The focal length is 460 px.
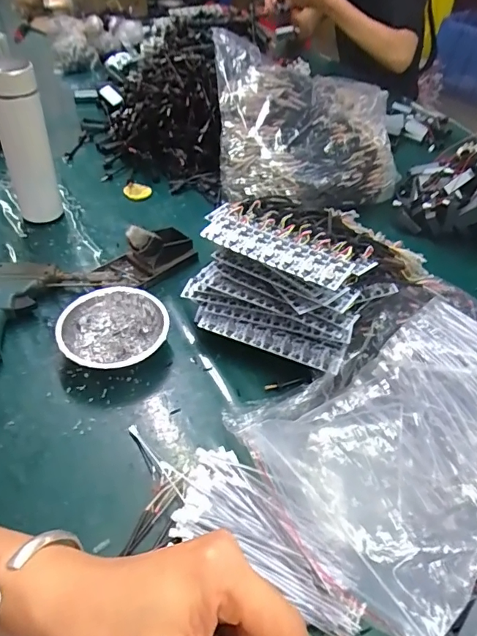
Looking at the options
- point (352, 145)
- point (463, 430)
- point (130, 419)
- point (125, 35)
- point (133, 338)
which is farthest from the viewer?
point (125, 35)

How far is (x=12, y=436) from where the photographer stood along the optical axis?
0.48m

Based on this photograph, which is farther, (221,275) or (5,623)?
(221,275)

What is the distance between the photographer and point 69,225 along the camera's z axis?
0.72 metres

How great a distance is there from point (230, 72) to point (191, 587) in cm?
74.6

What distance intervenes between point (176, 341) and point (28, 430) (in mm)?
198

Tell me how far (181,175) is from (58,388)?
1.597 feet

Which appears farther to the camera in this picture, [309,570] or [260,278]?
[260,278]

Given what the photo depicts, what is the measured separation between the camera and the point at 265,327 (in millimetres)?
552

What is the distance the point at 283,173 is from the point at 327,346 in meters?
0.33

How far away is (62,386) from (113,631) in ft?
1.23

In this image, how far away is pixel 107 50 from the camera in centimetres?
106.6

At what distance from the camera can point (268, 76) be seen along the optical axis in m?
0.75

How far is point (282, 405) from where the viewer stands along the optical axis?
1.622 ft

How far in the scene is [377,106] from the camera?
32.73 inches

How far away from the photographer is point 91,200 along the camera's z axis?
0.78 metres

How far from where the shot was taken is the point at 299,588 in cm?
38.1

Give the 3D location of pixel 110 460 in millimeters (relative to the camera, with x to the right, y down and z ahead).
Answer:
(-131, 145, 467)

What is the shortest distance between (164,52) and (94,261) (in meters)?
0.42

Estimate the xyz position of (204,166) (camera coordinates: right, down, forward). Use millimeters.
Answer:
(-61, -272, 817)

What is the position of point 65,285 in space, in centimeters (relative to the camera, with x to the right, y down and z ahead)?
(-23.4, -4.4, 61.6)

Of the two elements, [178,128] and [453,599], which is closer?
[453,599]

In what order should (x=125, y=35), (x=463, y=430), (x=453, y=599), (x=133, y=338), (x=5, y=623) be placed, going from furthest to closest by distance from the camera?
(x=125, y=35), (x=133, y=338), (x=463, y=430), (x=453, y=599), (x=5, y=623)
